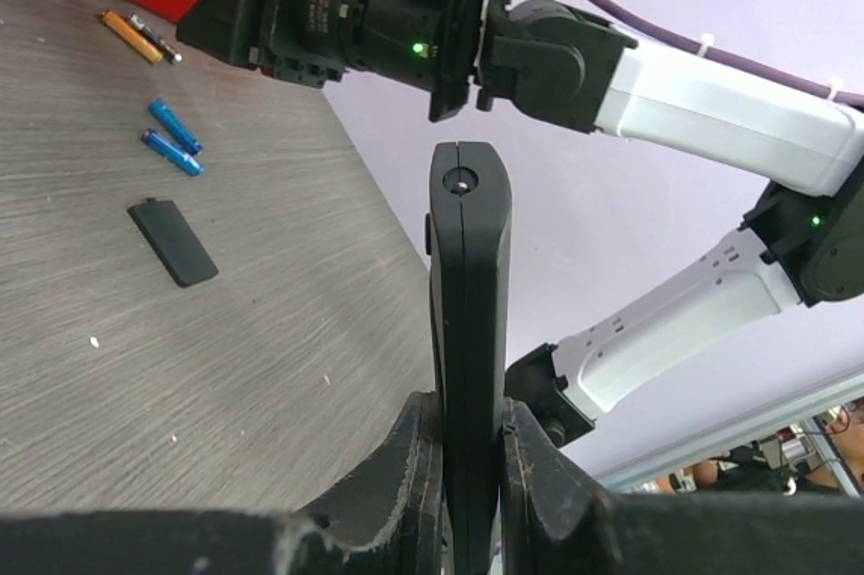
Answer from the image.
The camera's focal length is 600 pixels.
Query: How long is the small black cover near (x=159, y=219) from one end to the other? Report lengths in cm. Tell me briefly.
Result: Estimated 5.9 cm.
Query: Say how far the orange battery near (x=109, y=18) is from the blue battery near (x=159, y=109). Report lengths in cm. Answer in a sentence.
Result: It comes to 7.3 cm.
